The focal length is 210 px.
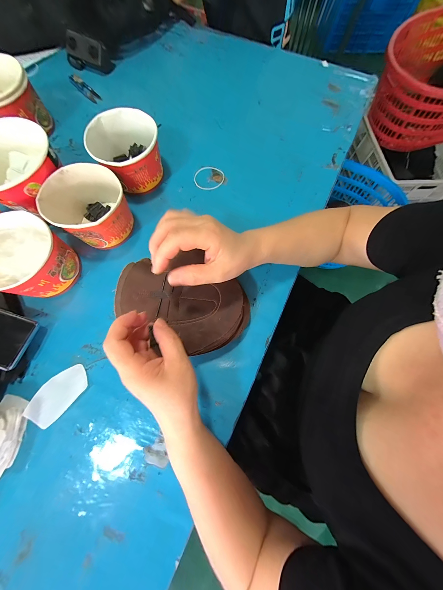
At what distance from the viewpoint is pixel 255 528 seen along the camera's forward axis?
22.4 cm

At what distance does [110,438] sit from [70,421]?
0.063m

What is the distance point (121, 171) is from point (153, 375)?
1.071 ft

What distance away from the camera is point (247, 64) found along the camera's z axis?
1.627ft

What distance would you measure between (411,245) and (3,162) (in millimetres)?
596

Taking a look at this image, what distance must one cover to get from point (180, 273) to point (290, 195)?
0.310 m

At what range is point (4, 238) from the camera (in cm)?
30.8

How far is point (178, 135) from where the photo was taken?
450 millimetres

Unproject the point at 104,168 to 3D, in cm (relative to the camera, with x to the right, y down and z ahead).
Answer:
(-18.1, -19.6, 32.0)

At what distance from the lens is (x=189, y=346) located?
0.277m

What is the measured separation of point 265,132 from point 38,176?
17.04 inches

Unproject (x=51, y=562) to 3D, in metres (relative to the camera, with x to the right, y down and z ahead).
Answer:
(-0.211, 0.332, 0.256)

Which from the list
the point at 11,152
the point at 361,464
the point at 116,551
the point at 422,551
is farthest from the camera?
the point at 11,152

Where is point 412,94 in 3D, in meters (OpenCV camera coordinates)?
(0.719, -0.759, 0.778)

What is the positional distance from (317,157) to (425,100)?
78.0 centimetres

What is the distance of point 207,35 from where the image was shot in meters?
0.534

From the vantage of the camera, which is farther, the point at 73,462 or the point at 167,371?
the point at 73,462

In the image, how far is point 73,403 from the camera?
30.3cm

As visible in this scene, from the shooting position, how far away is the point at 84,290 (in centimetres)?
35.5

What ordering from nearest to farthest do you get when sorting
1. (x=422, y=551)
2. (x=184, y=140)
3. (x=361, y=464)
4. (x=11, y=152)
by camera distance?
(x=422, y=551) < (x=361, y=464) < (x=11, y=152) < (x=184, y=140)

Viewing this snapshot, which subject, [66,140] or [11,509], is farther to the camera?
[66,140]

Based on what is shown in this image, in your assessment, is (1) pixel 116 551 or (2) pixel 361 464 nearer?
(2) pixel 361 464

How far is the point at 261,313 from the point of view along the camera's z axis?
0.343 meters
